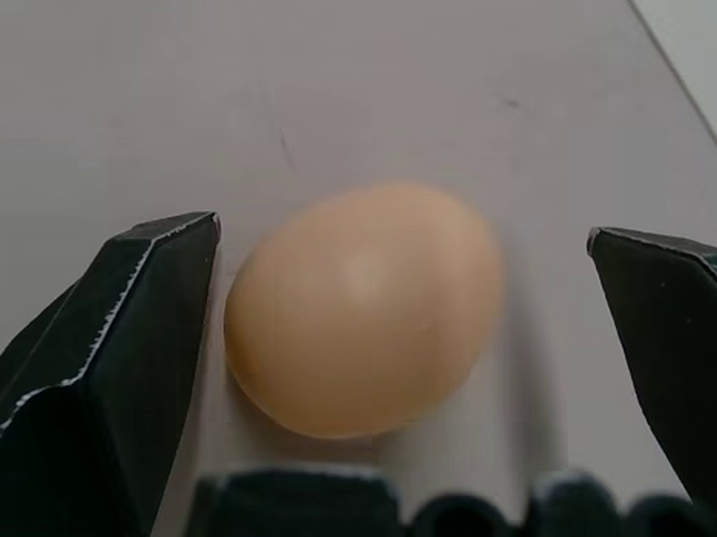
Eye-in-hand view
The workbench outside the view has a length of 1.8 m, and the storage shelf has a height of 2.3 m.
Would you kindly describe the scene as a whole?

A single light brown egg lies on a plain, pale grey surface with a few faint marks. Dark gripper fingers with worn edges appear on the left and right, and blurred dark parts are visible along the bottom. A straight edge crosses the upper right corner, with a lighter area beyond it.

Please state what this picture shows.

The picture shows a tan egg resting on a pale surface between two dark gripper fingers.

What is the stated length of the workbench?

1.8 m

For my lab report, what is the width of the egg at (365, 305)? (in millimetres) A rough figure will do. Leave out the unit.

49

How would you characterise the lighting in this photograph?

Soft and rather dim

